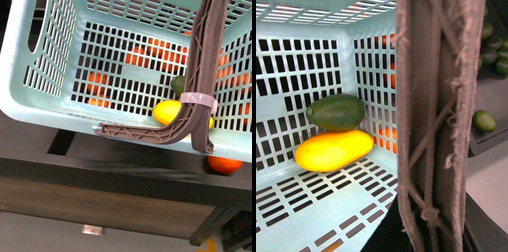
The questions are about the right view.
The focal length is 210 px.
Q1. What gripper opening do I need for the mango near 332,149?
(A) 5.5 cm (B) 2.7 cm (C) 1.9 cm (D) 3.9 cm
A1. A

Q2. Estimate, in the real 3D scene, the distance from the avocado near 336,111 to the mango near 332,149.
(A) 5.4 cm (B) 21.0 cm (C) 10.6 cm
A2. A

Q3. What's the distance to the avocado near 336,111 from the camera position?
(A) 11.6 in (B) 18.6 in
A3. A

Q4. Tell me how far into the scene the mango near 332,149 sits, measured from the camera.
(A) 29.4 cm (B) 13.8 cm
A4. A

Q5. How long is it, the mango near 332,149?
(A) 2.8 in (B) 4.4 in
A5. B

